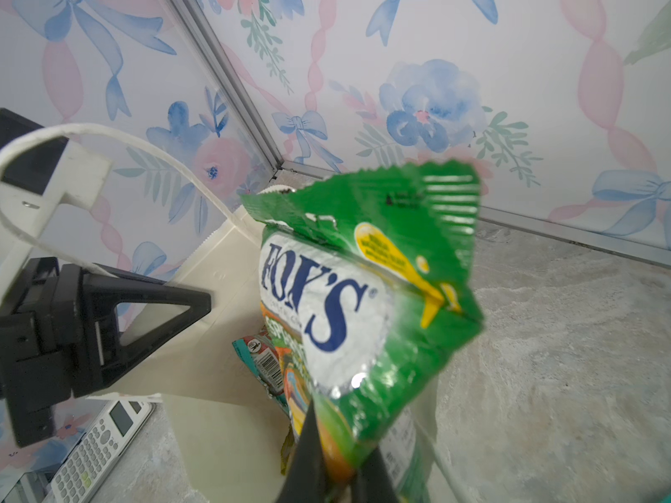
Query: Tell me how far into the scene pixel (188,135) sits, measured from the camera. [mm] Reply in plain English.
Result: Pixel (188,135) has a depth from the camera of 555 millimeters.
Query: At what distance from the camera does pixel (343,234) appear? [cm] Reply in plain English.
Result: The camera is separated from pixel (343,234) by 8.2 centimeters.
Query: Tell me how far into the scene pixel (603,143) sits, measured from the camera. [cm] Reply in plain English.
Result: Measured from the camera, pixel (603,143) is 32.5 centimeters away.
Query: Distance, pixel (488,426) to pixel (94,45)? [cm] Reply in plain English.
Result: The segment joining pixel (488,426) and pixel (94,45) has a length of 71.4 centimeters.
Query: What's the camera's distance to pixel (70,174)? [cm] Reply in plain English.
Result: Seen from the camera, pixel (70,174) lies at a depth of 15.2 centimeters.
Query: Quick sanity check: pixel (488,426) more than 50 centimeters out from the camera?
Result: No.
